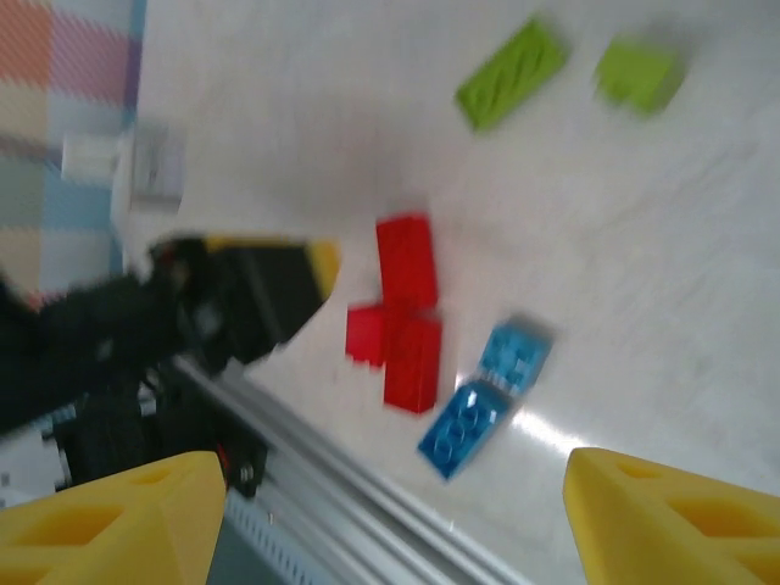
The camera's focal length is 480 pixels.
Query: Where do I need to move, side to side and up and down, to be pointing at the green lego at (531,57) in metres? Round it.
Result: right: 0.08 m, then up: 0.07 m
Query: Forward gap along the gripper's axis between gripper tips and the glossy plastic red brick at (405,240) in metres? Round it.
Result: 0.24 m
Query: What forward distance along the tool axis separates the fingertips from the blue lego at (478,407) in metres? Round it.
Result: 0.17 m
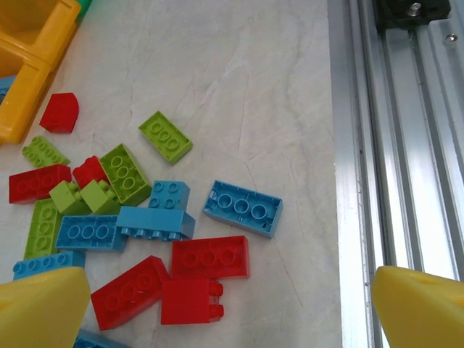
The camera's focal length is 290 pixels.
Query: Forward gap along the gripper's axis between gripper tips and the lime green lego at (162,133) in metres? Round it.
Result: 0.23 m
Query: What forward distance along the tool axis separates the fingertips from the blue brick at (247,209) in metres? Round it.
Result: 0.14 m
